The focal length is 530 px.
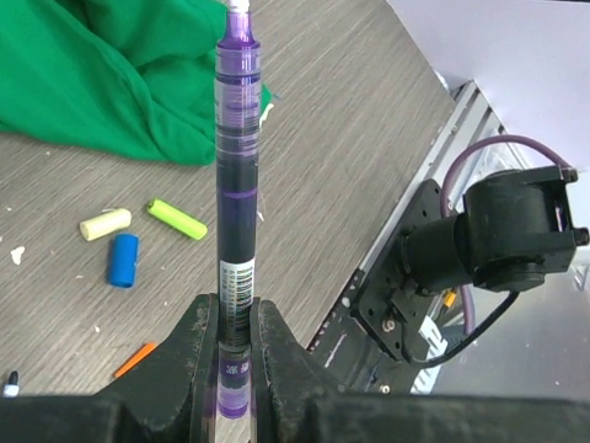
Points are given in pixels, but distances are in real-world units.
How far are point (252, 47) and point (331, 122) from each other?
0.403 meters

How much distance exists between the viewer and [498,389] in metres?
0.558

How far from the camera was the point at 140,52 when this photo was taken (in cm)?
33.7

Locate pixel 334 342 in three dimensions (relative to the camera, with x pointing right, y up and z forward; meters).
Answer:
(0.031, -0.097, 0.428)

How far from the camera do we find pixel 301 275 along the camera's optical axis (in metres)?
0.425

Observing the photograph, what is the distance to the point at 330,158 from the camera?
48.9 cm

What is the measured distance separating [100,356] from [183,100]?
7.46 inches

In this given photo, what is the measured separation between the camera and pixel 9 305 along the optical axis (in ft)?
0.899

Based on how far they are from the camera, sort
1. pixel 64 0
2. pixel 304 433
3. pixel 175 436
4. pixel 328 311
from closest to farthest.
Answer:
1. pixel 304 433
2. pixel 175 436
3. pixel 64 0
4. pixel 328 311

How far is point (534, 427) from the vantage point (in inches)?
1.37

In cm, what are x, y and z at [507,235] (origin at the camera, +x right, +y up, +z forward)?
(15.3, -1.1, 40.7)

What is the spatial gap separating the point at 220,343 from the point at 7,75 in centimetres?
24.8

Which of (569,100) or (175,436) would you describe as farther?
(569,100)

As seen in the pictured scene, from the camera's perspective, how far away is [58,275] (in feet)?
0.975

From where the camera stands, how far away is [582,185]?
40.1 cm

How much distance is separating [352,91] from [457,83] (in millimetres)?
239

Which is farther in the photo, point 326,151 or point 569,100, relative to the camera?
point 569,100

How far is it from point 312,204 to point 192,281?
14.2 centimetres

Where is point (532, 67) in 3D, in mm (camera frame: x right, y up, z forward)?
(279, 182, 673)

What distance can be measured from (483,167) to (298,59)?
29.1 centimetres

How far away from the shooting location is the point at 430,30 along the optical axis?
69.0 centimetres

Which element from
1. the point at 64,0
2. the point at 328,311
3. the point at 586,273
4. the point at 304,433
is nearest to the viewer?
the point at 304,433
